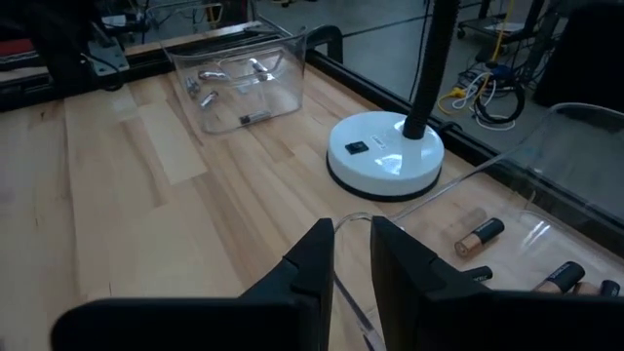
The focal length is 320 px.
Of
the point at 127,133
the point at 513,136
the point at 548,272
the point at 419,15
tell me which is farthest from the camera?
the point at 419,15

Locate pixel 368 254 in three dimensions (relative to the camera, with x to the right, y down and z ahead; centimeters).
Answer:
(4.5, 6.7, 27.0)

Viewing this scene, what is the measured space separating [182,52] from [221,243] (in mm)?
441

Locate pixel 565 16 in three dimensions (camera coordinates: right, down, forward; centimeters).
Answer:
(171.1, -109.7, 214.9)

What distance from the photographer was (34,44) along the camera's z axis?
1.476ft

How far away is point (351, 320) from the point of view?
229mm

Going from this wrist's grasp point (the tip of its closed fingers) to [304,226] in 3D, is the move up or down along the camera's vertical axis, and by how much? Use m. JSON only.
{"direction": "down", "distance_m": 0.028}

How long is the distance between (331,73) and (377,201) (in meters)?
0.29

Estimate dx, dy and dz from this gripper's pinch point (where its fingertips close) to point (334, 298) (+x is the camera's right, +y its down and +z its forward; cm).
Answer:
(0.5, 7.5, 13.2)

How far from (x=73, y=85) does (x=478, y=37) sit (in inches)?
134.92

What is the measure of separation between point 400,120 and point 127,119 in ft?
1.22

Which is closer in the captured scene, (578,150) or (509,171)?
(578,150)

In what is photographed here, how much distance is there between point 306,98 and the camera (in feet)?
1.56

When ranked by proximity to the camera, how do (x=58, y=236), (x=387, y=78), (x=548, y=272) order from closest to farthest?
1. (x=548, y=272)
2. (x=58, y=236)
3. (x=387, y=78)

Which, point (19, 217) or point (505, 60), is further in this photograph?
point (505, 60)

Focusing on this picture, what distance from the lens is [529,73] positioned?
2.27 meters

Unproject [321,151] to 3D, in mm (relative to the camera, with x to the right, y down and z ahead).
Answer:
(8, -29, 378)

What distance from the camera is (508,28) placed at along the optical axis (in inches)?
104.62

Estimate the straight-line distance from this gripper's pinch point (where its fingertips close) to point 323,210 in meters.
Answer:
0.20

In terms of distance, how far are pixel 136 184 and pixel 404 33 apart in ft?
11.05

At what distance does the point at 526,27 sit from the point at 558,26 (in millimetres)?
344

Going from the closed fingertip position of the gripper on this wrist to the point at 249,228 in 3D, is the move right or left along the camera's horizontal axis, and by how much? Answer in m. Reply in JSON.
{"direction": "left", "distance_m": 0.071}

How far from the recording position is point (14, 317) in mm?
236

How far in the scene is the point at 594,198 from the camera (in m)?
0.27

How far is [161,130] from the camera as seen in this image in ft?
1.39

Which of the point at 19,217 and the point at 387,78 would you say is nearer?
the point at 19,217

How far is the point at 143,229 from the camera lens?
0.969ft
